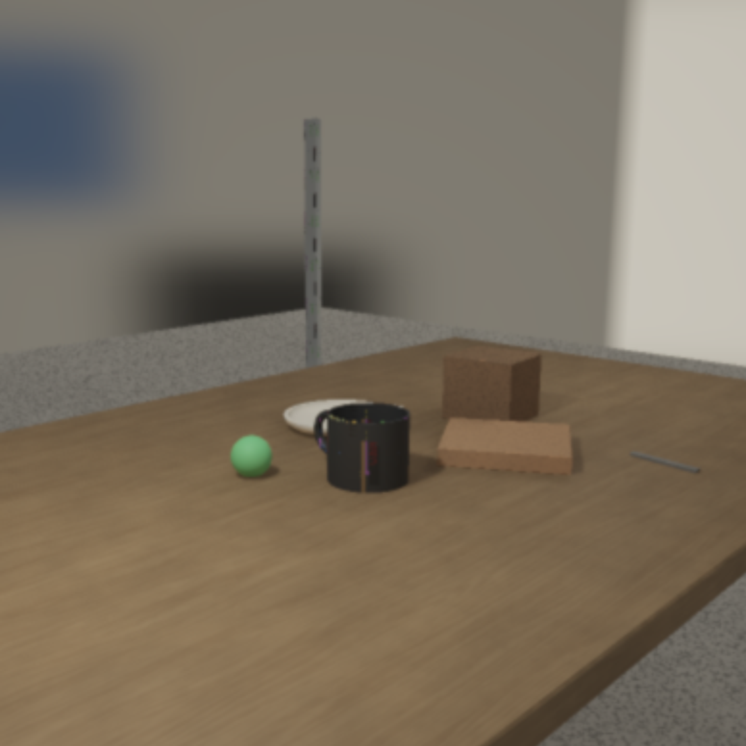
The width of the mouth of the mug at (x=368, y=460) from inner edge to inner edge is 80 millimetres.
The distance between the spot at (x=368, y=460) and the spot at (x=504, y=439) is 197 millimetres.
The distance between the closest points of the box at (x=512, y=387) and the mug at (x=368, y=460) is 212 millimetres.
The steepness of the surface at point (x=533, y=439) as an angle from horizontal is 0°.
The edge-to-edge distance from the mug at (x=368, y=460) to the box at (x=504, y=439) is 46 millimetres.
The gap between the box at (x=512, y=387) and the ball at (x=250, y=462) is 300 millimetres.
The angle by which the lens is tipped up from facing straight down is 78°.
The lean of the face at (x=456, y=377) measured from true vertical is 0°.
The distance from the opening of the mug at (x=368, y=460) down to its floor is 68 millimetres.
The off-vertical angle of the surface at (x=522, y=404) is 0°.
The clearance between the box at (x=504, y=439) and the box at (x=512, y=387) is 30 millimetres.
